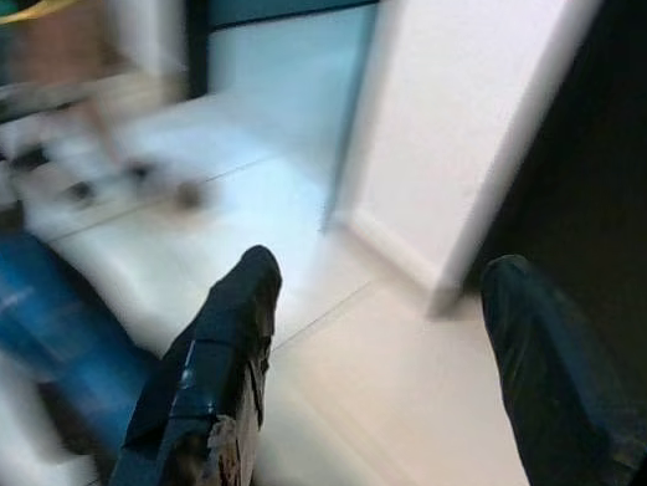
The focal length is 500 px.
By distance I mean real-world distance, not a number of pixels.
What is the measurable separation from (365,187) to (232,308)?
1038 mm

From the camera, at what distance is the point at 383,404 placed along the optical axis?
36.47 inches

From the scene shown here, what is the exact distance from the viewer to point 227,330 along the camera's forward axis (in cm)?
7.6

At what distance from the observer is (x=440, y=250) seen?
1018mm

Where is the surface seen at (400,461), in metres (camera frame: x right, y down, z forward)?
(0.131, 0.370, 0.867)

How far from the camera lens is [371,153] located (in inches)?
41.23

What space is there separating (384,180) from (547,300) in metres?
0.987

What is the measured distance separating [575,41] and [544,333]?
75.7 centimetres

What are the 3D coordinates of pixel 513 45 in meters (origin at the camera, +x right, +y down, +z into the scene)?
(0.295, -0.308, 0.751)

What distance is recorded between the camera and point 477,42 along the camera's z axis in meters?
0.788

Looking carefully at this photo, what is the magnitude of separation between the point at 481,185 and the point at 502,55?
0.228 m

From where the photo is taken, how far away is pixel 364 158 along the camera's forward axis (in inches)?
42.06

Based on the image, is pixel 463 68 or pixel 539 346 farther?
pixel 463 68

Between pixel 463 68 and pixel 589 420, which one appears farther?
pixel 463 68

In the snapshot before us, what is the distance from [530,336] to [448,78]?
0.849m

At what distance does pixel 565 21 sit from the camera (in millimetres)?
682

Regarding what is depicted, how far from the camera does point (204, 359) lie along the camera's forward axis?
0.071 metres

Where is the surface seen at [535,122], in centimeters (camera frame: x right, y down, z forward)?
(33.9, -19.3, 77.7)

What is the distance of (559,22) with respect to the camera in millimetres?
688

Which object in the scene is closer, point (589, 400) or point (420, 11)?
point (589, 400)

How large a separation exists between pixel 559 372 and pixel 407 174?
95.3cm
